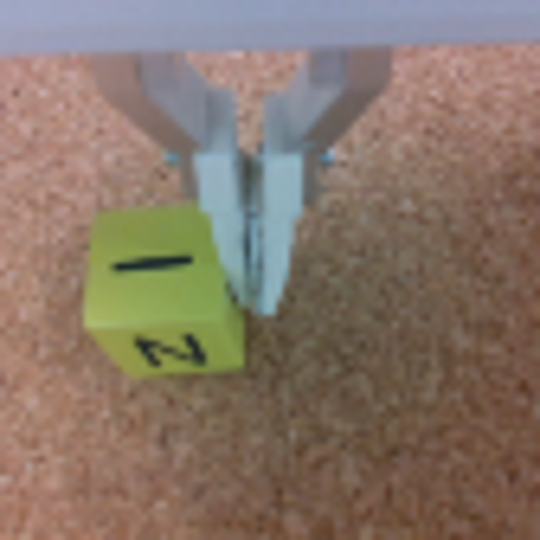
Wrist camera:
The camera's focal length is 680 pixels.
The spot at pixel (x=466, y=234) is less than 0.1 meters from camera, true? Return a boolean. false
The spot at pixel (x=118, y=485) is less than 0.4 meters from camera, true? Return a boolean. true
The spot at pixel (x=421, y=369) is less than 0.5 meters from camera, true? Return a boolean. true
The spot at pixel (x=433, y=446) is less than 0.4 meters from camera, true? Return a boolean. true
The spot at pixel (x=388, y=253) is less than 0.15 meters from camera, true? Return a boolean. false
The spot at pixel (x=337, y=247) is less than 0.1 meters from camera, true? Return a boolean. false
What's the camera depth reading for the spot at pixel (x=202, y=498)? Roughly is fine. 0.18 meters
